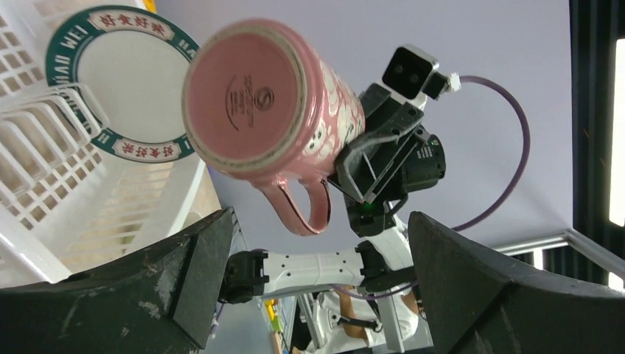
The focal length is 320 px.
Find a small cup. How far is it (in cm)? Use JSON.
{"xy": [274, 116], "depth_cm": 16.3}
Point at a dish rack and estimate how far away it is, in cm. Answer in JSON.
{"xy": [94, 210], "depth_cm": 41.8}
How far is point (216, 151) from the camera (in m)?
0.17
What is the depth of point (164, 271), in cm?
8.5
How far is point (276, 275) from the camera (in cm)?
58.9
